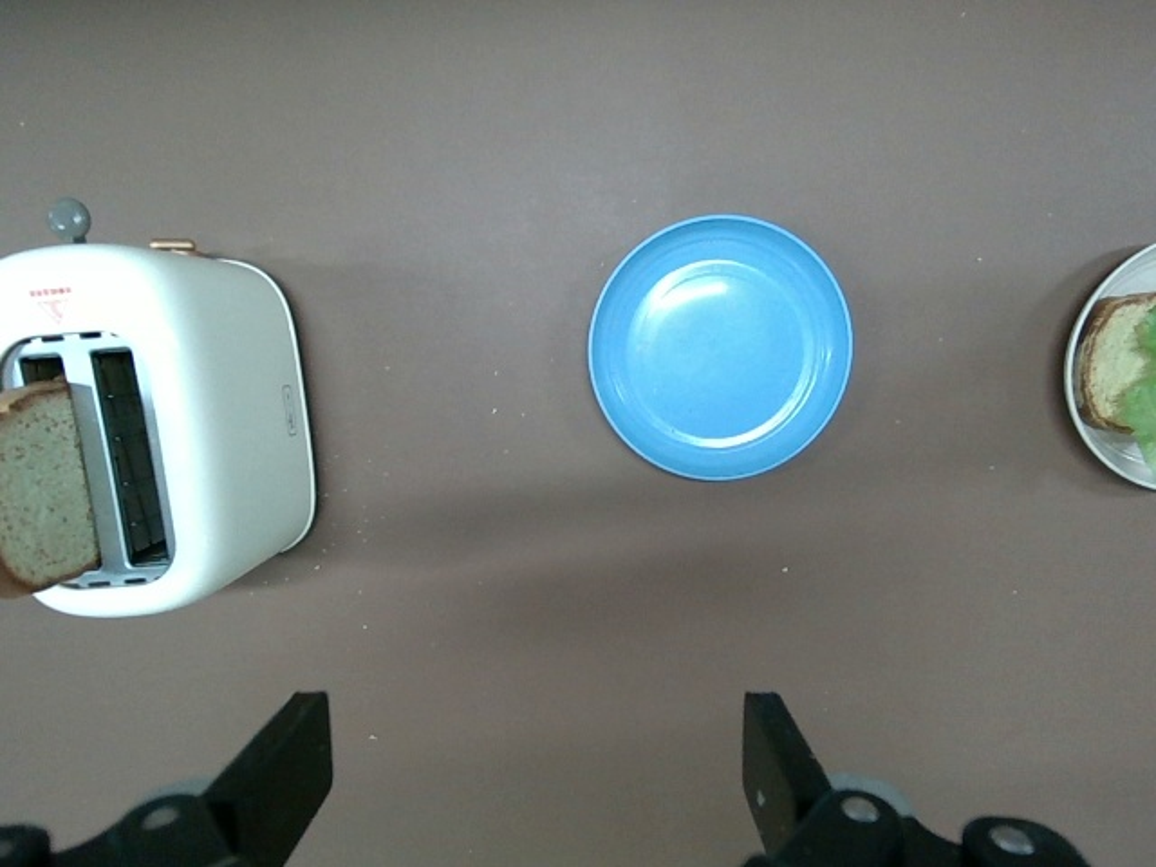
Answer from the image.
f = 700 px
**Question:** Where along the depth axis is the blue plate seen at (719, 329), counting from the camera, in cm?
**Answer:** 54.2 cm

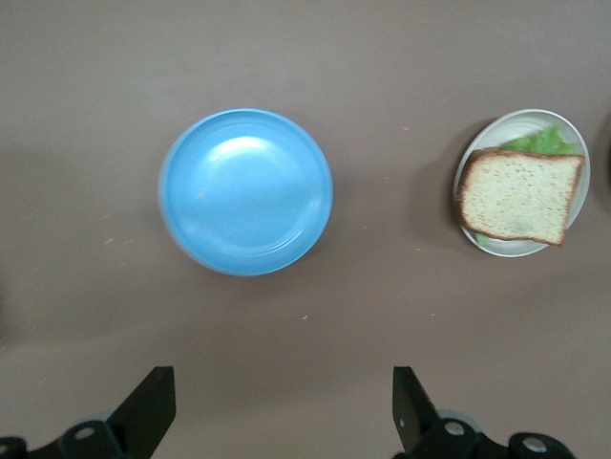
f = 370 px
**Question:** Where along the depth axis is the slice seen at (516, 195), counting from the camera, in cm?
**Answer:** 46.1 cm

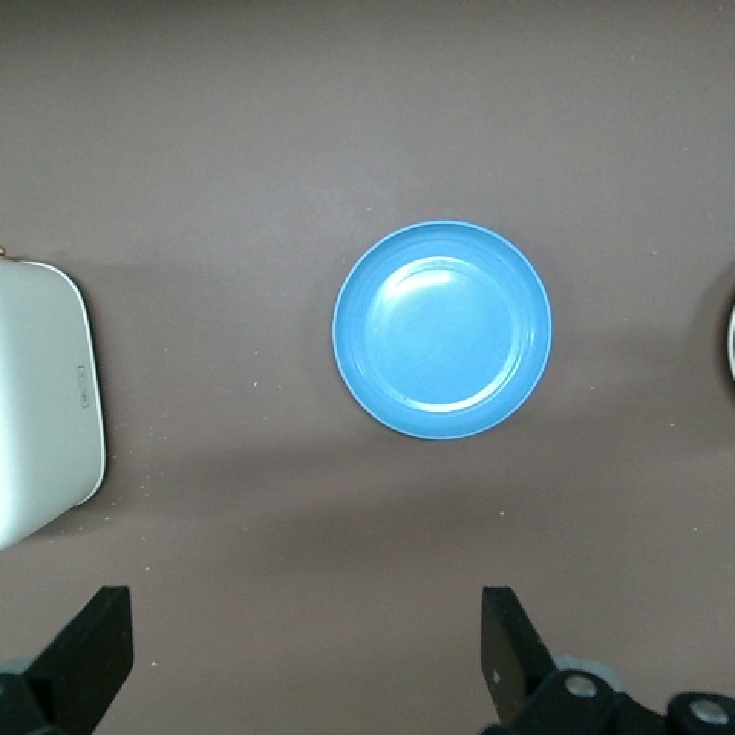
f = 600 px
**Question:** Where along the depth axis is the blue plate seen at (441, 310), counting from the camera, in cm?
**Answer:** 55.3 cm

